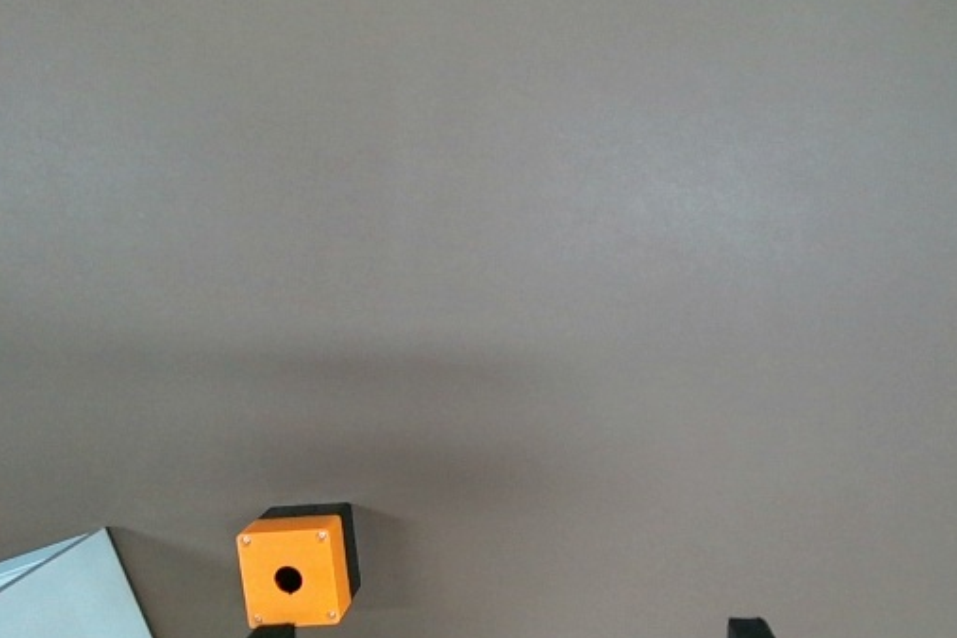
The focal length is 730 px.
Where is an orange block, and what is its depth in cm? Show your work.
Location: (295, 550)
Opposite edges: (294, 509), (301, 626)
Size in the image = sqrt((301 - 294)^2 + (626 - 509)^2) = 117 px
Real size: about 9.1 cm
Distance from the camera = focal length * real size / size in the image = 730 * 9.1 / 117 = 56.8 cm
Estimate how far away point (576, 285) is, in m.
0.588
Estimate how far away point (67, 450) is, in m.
0.609
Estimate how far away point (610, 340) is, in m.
0.594
